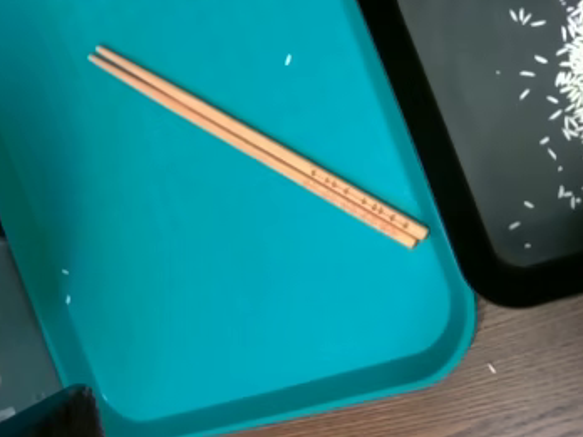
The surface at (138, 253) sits 15 inches from the camera.
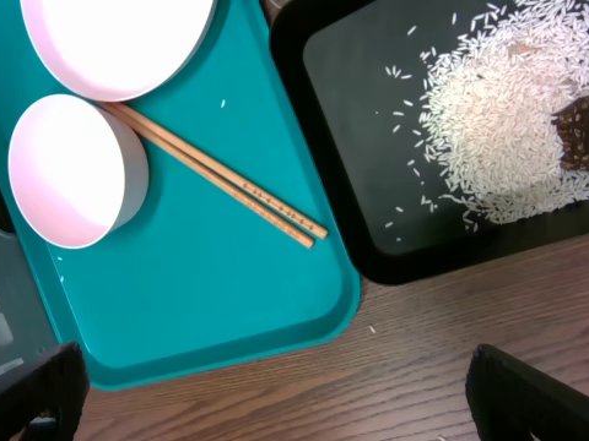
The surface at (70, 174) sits 13 inches from the camera.
